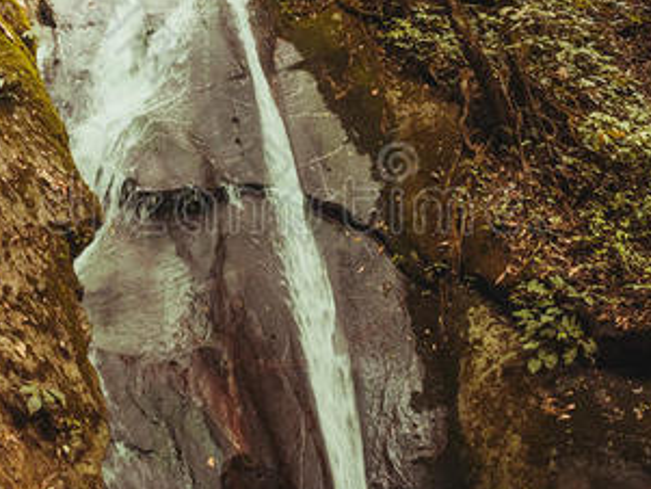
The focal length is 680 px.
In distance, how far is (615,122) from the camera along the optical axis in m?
7.30

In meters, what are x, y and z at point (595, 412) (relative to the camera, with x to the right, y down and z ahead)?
(2.32, 1.42, 6.25)

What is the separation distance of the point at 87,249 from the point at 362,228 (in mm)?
2934

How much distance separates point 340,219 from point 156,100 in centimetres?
266

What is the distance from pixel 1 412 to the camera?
3.95 meters

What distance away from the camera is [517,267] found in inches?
271

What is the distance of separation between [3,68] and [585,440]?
6.10 m

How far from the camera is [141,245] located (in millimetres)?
6638

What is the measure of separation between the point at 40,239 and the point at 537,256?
182 inches

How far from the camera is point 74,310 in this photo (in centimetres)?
535

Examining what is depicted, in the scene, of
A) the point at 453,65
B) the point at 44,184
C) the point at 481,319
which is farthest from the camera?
the point at 453,65

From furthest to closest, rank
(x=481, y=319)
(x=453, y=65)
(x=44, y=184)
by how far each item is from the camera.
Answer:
(x=453, y=65) > (x=481, y=319) > (x=44, y=184)

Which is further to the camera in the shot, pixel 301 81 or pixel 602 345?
pixel 301 81

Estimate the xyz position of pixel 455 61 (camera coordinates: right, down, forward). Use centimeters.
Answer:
(160, -229, 840)

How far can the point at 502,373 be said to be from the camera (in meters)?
6.59

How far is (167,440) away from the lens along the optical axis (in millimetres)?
5526

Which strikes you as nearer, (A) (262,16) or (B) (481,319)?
(B) (481,319)

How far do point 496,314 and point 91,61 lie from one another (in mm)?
5813

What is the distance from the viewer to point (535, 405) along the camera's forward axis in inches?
251

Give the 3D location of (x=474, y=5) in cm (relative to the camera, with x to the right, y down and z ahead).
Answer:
(205, -330, 924)

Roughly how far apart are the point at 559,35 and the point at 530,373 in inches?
173

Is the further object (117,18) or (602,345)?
(117,18)

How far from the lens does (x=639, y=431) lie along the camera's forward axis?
611cm
